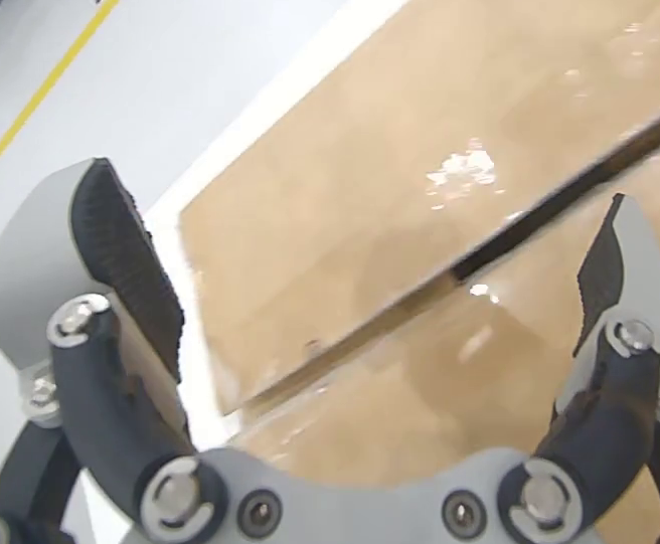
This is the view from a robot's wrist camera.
1. What's the distance to point (303,185) from the camera position?
A. 8.9 inches
B. 17.6 inches
C. 69.6 inches
D. 35.0 inches
A
2. Estimate the distance between the camera and point (457,207).
A. 7.1 inches
B. 3.2 inches
C. 15.5 inches
A
3. Can you tell if point (47,531) is more than 7 inches away from the camera?
A. Yes
B. No
B
4. how far past point (332,489) is point (272,223), depth-wise
A. 4.1 inches
B. 6.6 inches
C. 2.6 inches
D. 10.6 inches
B
5. What's the depth to point (647,54)?
A. 5.6 inches
B. 3.5 inches
C. 14.1 inches
D. 8.9 inches
A
6. What's the distance from my viewpoint to point (104,424)?
A. 1.4 inches
B. 2.9 inches
B
7. What's the spatial distance between point (104,424) and point (457,207)?
A. 2.1 inches
B. 3.4 inches
C. 5.5 inches
C
8. what is distance between point (272,223) and point (647,54)
A. 6.7 inches
B. 3.8 inches
A
